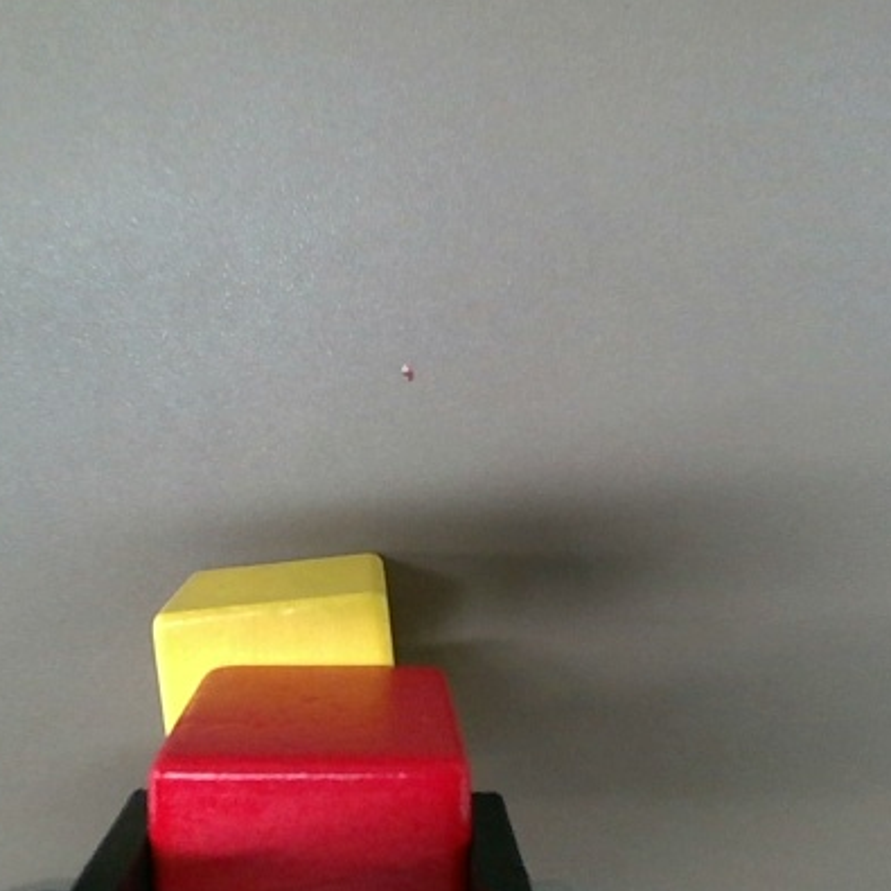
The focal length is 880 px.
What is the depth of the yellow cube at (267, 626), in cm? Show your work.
Actual size ≈ 5.0 cm
Edge pixels: (156, 661), (386, 590)
Size in the image = √((386 − 156)² + (661 − 590)²) = 241 px
Depth = focal length × actual size / size in the image = 880 × 5.0 / 241 = 18.3 cm
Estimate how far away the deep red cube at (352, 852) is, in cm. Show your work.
Actual size ≈ 5.0 cm
Edge pixels: (152, 852), (468, 852)
Size in the image = 468 − 152 = 316 px
Depth = focal length × actual size / size in the image = 880 × 5.0 / 316 = 13.9 cm
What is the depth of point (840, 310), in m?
0.22
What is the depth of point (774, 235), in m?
0.22
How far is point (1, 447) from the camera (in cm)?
22.1
